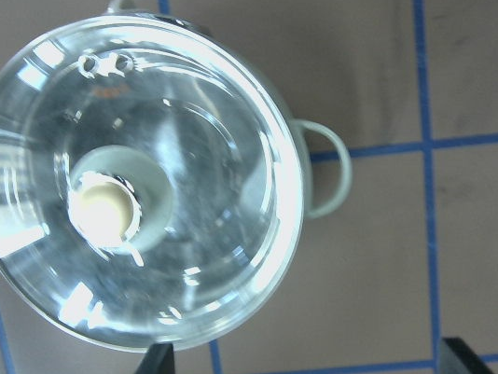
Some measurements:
fingertip-to-pot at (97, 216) lateral offset: left by 124 mm
